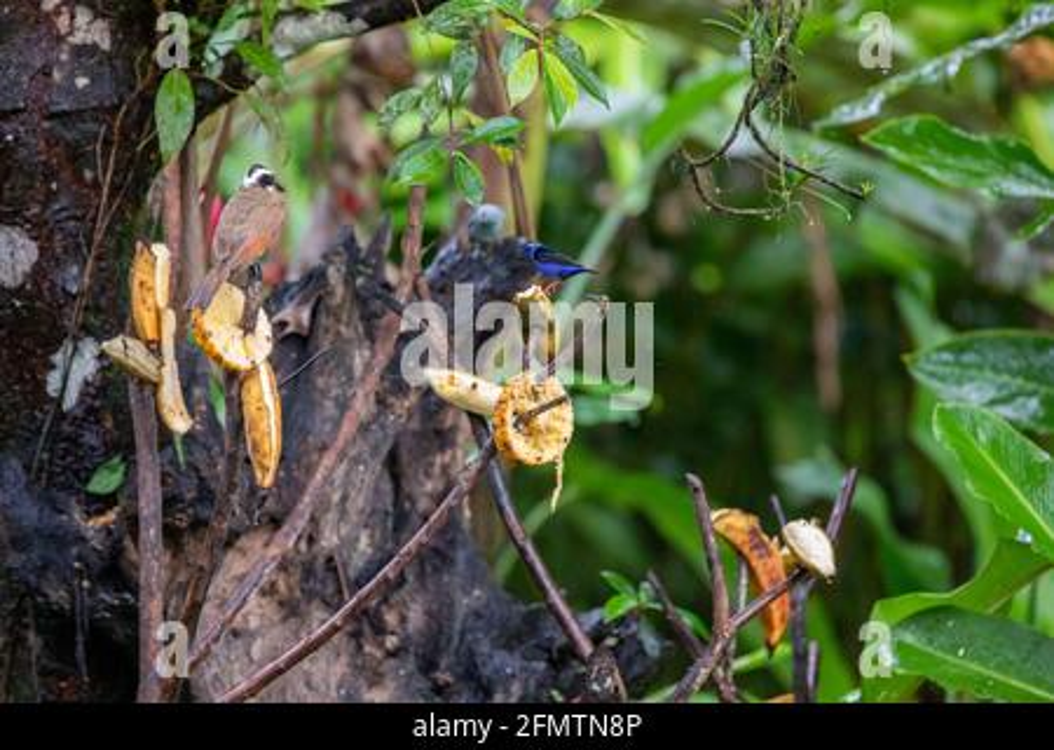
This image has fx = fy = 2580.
Operator: Depth to the banana peel at pixel (757, 566), please. (in m) Roughly is fine. Format: JSON
Robot: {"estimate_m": 2.9}
Operator: Let me know the depth of the blue honeycreeper at pixel (551, 263). (in m) Roughly is fine. Format: JSON
Robot: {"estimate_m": 2.7}
Operator: How far back from the lens is the bare twig at pixel (336, 448) (m)? Roughly is fine. Format: JSON
Robot: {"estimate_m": 2.7}
Operator: What is the depth value of the spot at pixel (52, 200) (m)? Roughly is fine. Format: JSON
Robot: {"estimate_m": 2.8}
Operator: Please report the distance between the lens and the spot at pixel (366, 55). (in m) Roughly is fine. Format: JSON
Robot: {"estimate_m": 4.3}
Operator: Looking at this photo, what's the depth of the spot at pixel (558, 78) (m)? Roughly is fine. Format: JSON
Robot: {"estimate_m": 2.6}
Operator: please estimate depth for the spot at pixel (542, 397)
(in m) Roughly is fine. Format: JSON
Robot: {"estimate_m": 2.5}
